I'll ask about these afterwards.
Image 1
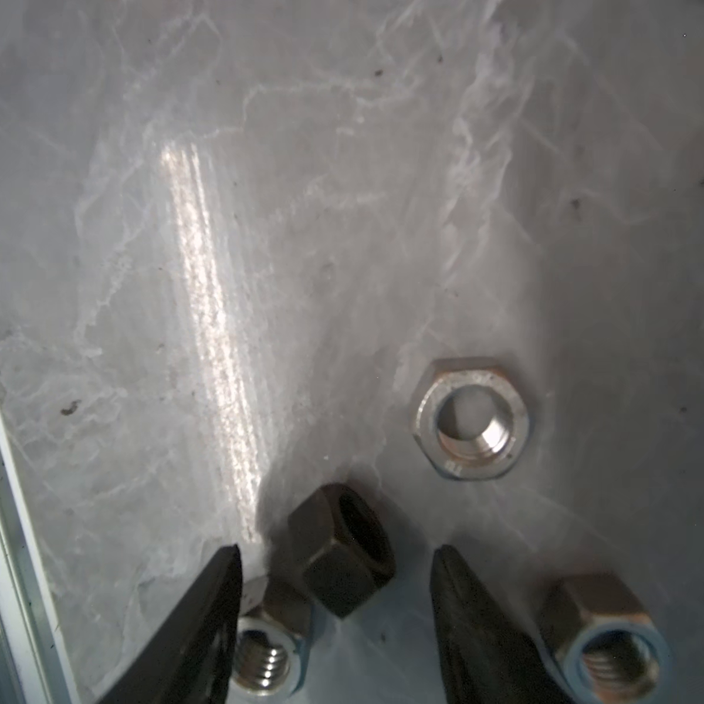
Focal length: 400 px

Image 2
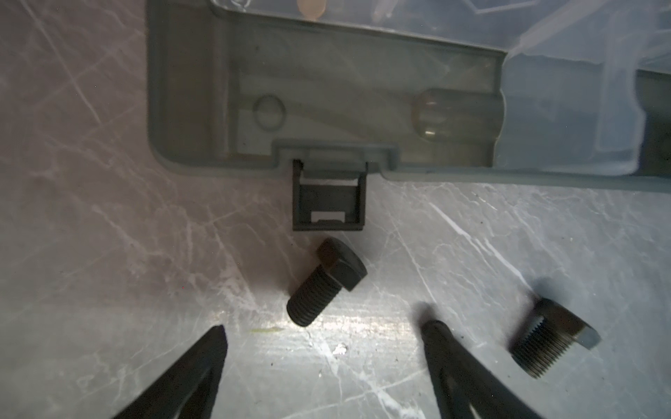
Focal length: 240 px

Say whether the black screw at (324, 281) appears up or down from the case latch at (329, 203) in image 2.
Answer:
Down
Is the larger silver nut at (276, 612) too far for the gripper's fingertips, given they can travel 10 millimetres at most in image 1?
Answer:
Yes
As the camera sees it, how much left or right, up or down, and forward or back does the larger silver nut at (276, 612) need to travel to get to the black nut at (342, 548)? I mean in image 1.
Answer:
16 millimetres right / 24 millimetres up / 18 millimetres back
